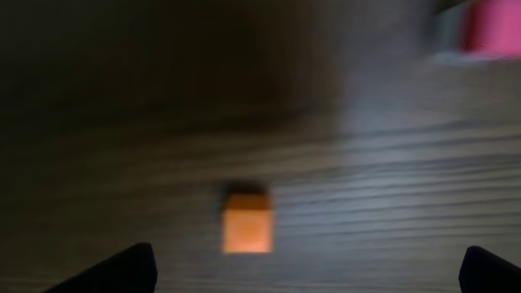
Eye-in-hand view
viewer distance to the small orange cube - 18.0 cm
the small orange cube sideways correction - 3.6 cm left
